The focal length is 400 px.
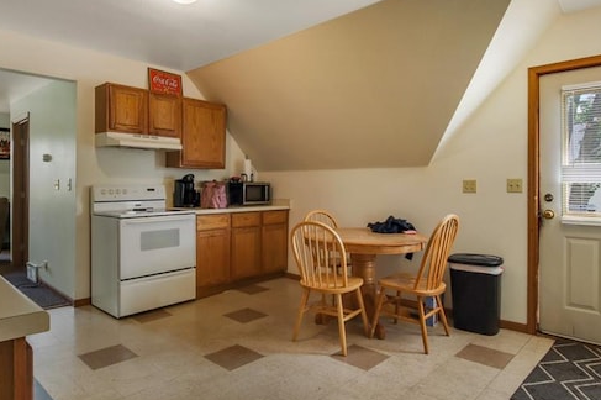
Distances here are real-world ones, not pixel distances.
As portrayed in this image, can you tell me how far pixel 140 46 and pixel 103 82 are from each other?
0.56 meters

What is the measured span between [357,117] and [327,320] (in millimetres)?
1827

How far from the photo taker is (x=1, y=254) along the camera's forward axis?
6180mm

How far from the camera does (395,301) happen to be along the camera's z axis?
3.21 m

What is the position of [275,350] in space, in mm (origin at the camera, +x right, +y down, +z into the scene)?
(-174, 1039, 2753)

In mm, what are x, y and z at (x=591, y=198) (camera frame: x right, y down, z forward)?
(2124, -15, 2954)

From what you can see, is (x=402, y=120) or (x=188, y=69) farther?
(x=188, y=69)

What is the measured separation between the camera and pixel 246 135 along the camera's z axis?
4.78 m

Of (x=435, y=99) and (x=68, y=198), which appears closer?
(x=435, y=99)

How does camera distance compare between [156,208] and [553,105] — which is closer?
[553,105]

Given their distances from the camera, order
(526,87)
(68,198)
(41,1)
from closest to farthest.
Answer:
(41,1)
(526,87)
(68,198)

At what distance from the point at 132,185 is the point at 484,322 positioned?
3422 millimetres

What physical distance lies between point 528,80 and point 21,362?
3.52 m

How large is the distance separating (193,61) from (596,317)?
160 inches

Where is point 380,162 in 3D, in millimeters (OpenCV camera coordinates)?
(796, -377, 3964)

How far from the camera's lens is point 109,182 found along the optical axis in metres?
3.84

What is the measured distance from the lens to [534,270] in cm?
312

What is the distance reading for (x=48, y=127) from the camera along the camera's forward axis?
420cm

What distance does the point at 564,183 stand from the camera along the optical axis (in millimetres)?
3045

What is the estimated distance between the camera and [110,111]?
3.57m

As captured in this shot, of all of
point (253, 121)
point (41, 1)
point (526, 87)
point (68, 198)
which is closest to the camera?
point (41, 1)

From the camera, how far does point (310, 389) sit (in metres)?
2.24

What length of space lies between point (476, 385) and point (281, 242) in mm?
2922
